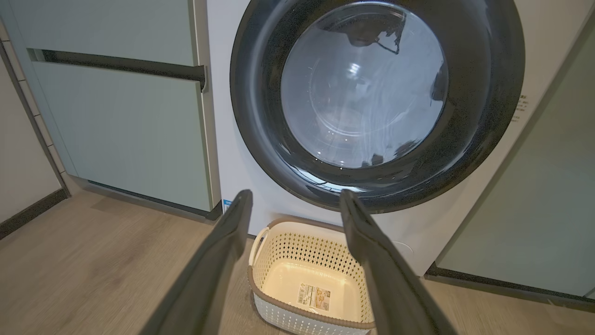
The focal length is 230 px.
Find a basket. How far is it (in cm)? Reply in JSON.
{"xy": [307, 278], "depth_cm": 60.5}
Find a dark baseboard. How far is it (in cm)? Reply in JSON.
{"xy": [56, 198], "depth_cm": 76.0}
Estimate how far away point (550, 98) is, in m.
0.339
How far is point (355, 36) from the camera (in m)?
0.374
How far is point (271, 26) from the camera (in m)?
0.360
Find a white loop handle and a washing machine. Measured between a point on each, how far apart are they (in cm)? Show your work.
White loop handle: pixel (254, 251), depth ≈ 46.9 cm
Washing machine: pixel (379, 93), depth ≈ 41.4 cm
Difference in the image plane ≈ 38.9 cm
Depth difference = 46.9 - 41.4 = 5.5 cm
Straight-line distance = √(difference in the image plane² + depth difference²) = √(38.9² + 5.5²) = 39.3 cm
